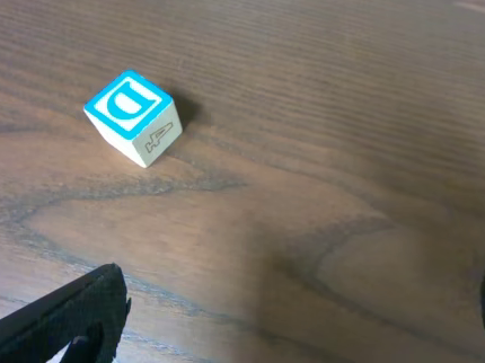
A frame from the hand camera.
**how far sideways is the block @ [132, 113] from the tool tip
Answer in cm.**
7.6cm to the left.

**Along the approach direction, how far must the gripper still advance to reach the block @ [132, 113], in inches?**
3.5in.

